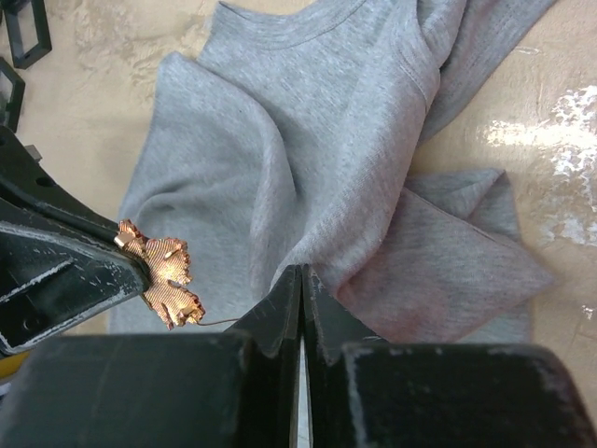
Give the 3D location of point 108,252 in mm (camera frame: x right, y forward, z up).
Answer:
(-75, 139, -9)

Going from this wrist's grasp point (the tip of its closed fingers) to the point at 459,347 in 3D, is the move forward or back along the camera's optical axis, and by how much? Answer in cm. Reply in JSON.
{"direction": "back", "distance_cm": 11.6}

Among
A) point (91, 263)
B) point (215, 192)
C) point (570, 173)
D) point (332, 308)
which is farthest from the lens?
point (215, 192)

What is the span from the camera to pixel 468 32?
0.595 feet

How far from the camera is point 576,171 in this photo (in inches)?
6.71

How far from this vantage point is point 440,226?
18.9cm

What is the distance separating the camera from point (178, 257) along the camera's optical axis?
0.424ft

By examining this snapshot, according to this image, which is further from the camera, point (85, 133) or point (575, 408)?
point (85, 133)

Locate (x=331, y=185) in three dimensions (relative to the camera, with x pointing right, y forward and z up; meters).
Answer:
(0.013, 0.189, 0.023)

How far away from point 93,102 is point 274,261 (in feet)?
0.920

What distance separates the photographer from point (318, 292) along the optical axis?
110 millimetres

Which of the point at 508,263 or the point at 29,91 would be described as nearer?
the point at 508,263

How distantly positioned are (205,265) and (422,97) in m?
0.209

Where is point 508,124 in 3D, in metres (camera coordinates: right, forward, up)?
(0.102, 0.182, 0.053)

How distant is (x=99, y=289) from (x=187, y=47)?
0.220 meters

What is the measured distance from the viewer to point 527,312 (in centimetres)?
18.6

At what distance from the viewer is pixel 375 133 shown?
0.568 ft

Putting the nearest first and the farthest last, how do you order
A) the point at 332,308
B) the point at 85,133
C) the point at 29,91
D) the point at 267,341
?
the point at 267,341 < the point at 332,308 < the point at 85,133 < the point at 29,91

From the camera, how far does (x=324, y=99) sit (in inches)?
9.09

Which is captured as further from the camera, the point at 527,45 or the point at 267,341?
the point at 527,45

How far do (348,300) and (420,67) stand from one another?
0.396 ft

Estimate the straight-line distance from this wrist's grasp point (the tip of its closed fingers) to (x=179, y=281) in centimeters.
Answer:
4.7

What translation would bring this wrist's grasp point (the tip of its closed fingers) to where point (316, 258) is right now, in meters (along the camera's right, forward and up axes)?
(0.006, 0.023, 0.005)

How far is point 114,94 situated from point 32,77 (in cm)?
16.1

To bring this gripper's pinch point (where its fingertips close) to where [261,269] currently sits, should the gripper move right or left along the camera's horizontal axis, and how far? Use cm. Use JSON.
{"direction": "left", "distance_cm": 2.5}

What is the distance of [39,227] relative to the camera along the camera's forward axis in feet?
0.476

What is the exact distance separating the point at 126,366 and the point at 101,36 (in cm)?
40.9
